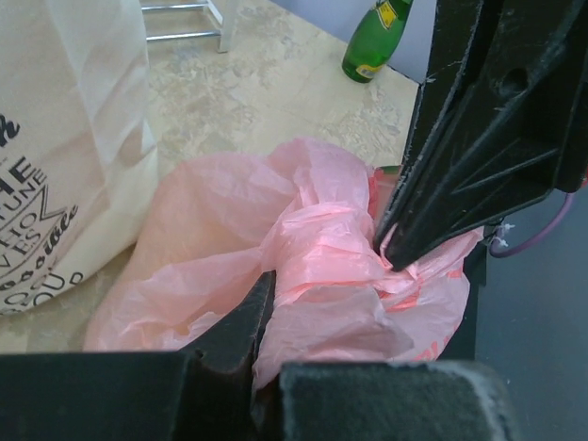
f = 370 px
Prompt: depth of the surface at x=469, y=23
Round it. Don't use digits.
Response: Twelve centimetres

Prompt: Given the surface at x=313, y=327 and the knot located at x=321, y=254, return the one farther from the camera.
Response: The knot located at x=321, y=254

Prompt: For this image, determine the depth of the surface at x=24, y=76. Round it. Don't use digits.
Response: Fourteen centimetres

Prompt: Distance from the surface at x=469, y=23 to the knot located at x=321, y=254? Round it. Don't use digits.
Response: Ten centimetres

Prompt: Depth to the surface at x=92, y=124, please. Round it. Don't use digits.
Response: Twenty centimetres

